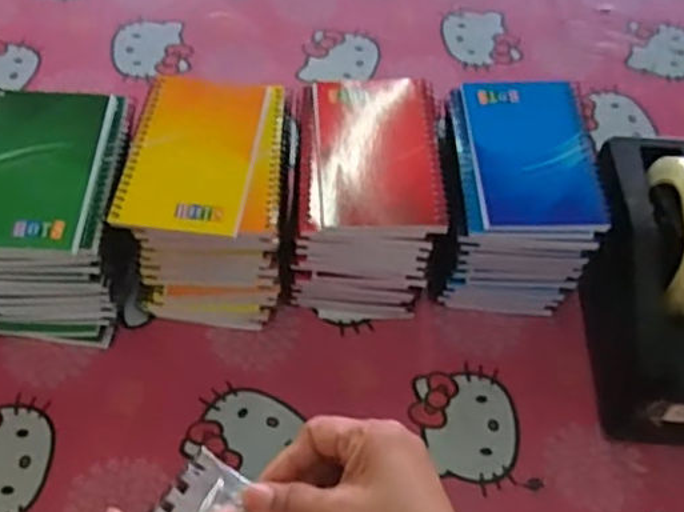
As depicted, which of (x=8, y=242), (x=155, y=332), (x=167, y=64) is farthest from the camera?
(x=167, y=64)

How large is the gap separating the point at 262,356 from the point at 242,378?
22 millimetres

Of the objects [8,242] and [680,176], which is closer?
[8,242]

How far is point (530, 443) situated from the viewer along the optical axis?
1.700ft

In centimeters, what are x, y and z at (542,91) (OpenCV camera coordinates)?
(14.4, -11.9, 55.0)

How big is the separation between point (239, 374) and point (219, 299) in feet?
0.18

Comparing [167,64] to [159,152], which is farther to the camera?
[167,64]

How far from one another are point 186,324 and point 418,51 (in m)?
0.36

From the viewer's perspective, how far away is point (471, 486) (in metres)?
0.50

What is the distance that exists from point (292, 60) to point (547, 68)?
0.24m

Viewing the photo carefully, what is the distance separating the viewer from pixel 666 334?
1.570 feet

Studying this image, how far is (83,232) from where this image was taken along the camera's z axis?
17.97 inches

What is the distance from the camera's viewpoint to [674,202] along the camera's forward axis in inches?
20.13

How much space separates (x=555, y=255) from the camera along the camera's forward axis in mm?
522

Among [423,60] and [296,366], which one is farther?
[423,60]

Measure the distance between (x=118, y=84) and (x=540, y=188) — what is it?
15.74 inches

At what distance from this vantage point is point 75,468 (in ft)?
1.60

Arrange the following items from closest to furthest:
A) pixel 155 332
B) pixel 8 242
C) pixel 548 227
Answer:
pixel 8 242 < pixel 548 227 < pixel 155 332

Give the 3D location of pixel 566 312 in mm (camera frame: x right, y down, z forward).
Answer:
(170, 44, 575)

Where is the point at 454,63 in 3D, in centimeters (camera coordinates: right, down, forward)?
(10.6, -18.4, 72.6)

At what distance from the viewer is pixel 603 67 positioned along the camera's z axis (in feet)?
2.41

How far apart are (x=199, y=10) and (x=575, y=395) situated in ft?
1.66

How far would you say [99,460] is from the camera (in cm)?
49.2
